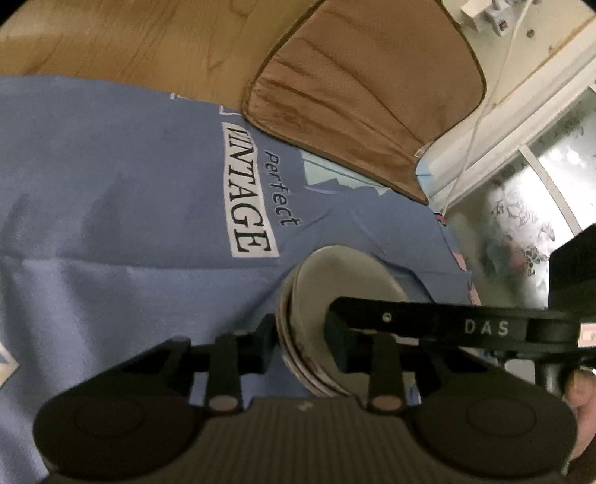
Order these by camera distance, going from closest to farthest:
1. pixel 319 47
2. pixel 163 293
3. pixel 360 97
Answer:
pixel 163 293 < pixel 319 47 < pixel 360 97

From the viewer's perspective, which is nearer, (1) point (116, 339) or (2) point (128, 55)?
(1) point (116, 339)

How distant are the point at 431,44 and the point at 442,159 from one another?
30.2 centimetres

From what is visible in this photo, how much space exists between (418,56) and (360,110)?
0.430 ft

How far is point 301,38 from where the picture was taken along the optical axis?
0.267 meters

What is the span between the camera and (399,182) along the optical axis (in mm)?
419

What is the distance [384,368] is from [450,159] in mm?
603

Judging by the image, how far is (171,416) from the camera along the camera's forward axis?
0.049 m

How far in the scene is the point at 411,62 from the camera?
314 millimetres

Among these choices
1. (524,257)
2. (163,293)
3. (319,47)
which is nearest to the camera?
(163,293)

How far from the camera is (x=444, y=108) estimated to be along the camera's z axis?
0.406 metres

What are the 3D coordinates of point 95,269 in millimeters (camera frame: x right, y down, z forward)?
(-113, 8, 116)

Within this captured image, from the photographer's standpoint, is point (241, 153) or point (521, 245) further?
point (521, 245)

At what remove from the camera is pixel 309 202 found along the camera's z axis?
10.02 inches

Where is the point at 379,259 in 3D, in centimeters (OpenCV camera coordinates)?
(7.2, 0.5, 26.8)

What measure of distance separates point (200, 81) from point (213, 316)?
29.4 centimetres

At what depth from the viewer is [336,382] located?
117mm

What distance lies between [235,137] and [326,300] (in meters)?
0.193

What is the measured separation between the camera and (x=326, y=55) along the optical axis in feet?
0.962

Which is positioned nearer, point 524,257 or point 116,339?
point 116,339

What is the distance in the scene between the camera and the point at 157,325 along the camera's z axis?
0.413 feet

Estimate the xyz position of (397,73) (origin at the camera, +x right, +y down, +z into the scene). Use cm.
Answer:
(13.5, -26.8, 33.0)

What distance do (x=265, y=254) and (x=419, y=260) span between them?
207 millimetres
